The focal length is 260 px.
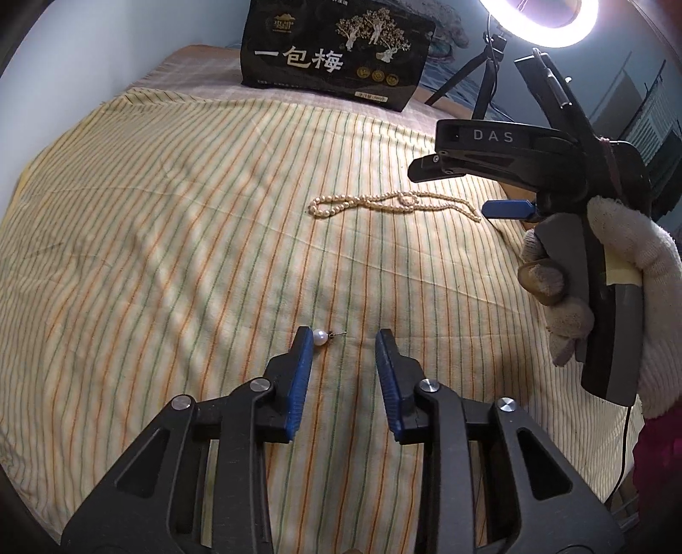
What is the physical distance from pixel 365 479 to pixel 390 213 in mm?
172

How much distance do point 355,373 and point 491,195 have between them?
25.0 cm

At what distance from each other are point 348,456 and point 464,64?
1826 millimetres

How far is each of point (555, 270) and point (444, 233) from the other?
9.6 cm

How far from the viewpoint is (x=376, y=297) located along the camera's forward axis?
0.150m

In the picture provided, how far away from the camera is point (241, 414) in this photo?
0.062m

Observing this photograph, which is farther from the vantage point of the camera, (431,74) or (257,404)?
(431,74)

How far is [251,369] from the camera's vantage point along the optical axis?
0.111 m

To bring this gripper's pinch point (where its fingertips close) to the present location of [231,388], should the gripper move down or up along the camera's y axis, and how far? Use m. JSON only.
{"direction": "down", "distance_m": 0.020}

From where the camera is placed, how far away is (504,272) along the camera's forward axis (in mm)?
191

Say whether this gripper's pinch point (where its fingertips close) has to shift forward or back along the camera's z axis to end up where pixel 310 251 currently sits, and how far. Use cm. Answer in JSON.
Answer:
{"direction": "forward", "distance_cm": 2.4}

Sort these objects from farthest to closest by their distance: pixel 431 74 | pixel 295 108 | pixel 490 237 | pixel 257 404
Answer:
pixel 431 74
pixel 295 108
pixel 490 237
pixel 257 404

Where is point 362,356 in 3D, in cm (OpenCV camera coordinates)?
(1.1, 4.5, 13.0)

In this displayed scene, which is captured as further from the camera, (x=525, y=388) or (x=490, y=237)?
(x=490, y=237)

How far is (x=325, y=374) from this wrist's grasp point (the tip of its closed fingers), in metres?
0.021

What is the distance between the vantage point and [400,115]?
1.020 ft

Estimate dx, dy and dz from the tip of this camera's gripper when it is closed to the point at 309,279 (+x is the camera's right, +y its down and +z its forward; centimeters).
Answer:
(-1.7, -2.9, 1.3)

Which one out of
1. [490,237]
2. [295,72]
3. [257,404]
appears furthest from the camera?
[295,72]

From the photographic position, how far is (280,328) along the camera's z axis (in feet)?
0.411

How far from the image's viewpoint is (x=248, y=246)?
143mm

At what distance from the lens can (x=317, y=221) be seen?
0.167m

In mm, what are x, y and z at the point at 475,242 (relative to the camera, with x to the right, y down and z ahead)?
(112, -22, 199)

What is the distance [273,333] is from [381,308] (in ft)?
0.201

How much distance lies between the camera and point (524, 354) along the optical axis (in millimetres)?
155

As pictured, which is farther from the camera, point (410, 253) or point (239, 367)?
point (410, 253)

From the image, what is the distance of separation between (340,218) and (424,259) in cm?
6.4

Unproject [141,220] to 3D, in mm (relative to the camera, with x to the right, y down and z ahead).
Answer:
(-127, -31, 129)
